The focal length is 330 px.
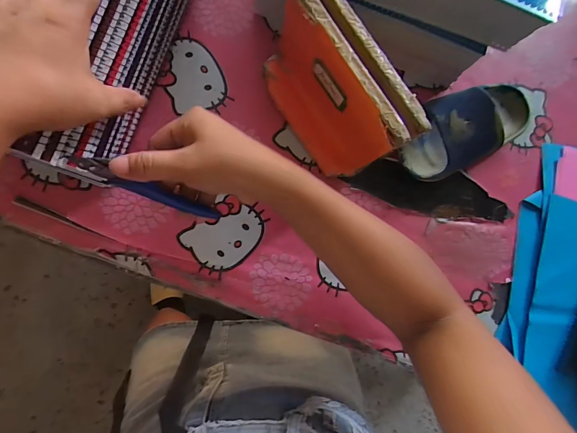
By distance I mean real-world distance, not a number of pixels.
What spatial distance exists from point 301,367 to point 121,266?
0.28 meters

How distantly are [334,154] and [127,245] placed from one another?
0.784ft

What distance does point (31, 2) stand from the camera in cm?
20.4

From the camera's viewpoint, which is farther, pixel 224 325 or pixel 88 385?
pixel 88 385

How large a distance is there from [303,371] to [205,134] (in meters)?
0.35

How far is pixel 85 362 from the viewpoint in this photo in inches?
43.82

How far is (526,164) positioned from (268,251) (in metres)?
0.35

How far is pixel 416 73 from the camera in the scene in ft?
1.32

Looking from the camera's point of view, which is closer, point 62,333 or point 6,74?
point 6,74

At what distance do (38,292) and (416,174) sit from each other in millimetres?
1234

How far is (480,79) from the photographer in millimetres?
423

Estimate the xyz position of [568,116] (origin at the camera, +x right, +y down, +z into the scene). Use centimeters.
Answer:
(39.3, -14.0, 45.9)

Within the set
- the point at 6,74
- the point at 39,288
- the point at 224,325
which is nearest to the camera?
the point at 6,74

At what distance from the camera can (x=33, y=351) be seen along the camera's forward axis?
1093 millimetres

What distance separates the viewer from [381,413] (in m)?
1.24

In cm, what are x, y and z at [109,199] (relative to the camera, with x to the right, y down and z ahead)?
(-18.3, -1.7, 33.4)

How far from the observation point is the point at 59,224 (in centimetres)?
32.3

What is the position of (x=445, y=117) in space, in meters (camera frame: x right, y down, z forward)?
(0.167, -0.105, 0.348)

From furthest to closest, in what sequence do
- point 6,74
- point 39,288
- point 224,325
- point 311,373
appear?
point 39,288 > point 224,325 > point 311,373 > point 6,74

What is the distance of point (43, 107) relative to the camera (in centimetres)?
19.8

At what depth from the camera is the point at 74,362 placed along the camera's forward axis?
110.9 cm

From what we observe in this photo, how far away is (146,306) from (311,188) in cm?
108.6
